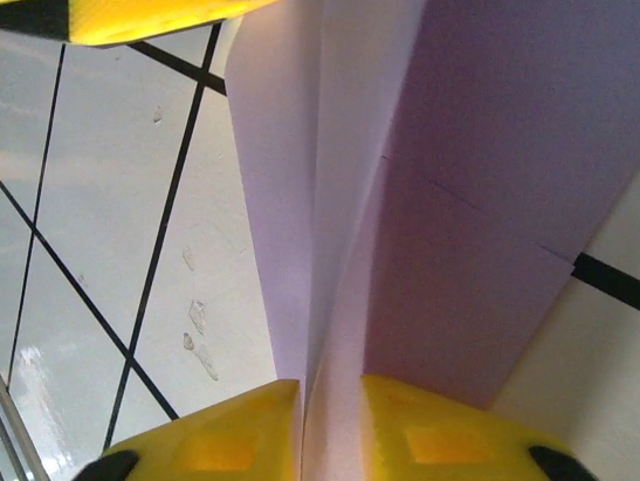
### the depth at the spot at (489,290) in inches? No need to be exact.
3

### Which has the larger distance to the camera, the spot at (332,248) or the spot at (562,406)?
spot at (332,248)

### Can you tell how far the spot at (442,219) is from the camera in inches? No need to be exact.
3

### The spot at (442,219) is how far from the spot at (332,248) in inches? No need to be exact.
1

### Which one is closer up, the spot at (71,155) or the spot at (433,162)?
spot at (433,162)

